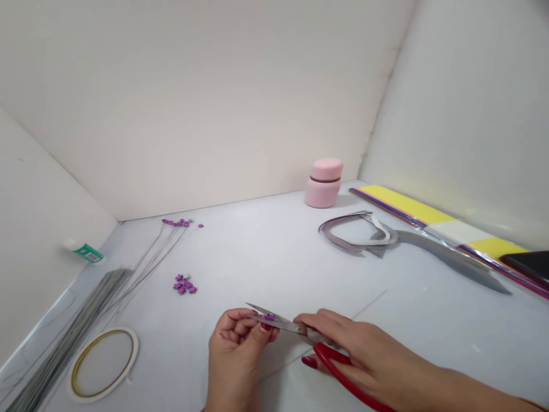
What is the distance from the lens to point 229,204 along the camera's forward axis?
1.862ft

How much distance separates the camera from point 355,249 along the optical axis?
0.388 meters

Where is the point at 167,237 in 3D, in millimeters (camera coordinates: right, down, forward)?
(-280, 114, 418)

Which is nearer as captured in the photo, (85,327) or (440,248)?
(85,327)

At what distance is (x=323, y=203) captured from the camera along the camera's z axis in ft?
1.783

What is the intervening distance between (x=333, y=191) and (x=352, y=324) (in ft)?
1.255

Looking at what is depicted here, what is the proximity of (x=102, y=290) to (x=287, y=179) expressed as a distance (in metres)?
0.629

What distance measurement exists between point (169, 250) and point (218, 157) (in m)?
0.415

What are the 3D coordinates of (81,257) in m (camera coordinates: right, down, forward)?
(-0.421, 0.152, 0.299)

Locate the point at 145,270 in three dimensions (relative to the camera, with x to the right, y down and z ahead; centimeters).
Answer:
(-27.7, 18.7, 32.9)

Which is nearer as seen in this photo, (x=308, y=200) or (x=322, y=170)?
(x=322, y=170)

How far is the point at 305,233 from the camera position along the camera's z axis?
0.449 metres

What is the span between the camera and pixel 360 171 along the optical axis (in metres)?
0.692

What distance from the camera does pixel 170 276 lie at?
0.320 metres

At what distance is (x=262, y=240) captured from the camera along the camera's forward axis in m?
0.424

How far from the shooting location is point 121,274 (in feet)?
1.023

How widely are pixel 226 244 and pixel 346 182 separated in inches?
20.13

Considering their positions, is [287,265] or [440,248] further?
[440,248]

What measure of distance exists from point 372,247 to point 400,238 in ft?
0.254

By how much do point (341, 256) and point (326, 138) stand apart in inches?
19.96

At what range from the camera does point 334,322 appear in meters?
0.232
